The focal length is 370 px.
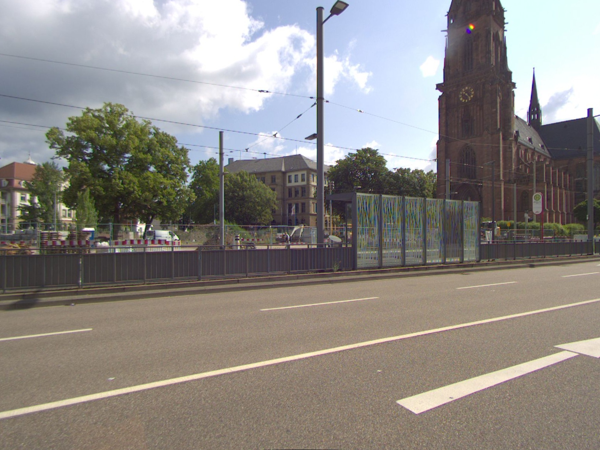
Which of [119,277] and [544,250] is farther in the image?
[544,250]

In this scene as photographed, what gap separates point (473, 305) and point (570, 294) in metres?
3.12

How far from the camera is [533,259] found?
18.9m

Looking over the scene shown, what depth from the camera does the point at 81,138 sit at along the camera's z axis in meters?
59.5

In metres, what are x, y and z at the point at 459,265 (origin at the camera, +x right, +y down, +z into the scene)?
(6.80, 1.65, 15.61)

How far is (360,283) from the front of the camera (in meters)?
10.8

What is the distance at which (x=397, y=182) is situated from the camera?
238 feet

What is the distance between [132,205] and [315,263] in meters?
59.0

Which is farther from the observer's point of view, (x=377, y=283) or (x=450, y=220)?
(x=450, y=220)

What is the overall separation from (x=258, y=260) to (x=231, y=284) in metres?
1.41

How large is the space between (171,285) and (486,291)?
7937 mm

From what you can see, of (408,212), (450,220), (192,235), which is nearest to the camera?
(408,212)

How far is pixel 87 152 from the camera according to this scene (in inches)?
2218

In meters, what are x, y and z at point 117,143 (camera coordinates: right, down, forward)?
(-26.14, -11.23, 53.28)

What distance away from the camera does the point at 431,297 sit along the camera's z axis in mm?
8061

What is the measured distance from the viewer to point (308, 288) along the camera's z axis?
9776 mm

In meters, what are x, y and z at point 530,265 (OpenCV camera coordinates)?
(10.58, 1.78, 16.76)

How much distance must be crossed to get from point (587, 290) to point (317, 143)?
8.50m

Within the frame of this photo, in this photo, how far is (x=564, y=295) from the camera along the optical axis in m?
8.23

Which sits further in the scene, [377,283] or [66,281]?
[377,283]

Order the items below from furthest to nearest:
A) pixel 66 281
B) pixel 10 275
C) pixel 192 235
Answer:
pixel 192 235, pixel 66 281, pixel 10 275

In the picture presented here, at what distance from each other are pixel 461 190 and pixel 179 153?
57.9m

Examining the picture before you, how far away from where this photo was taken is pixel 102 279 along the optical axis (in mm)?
9126
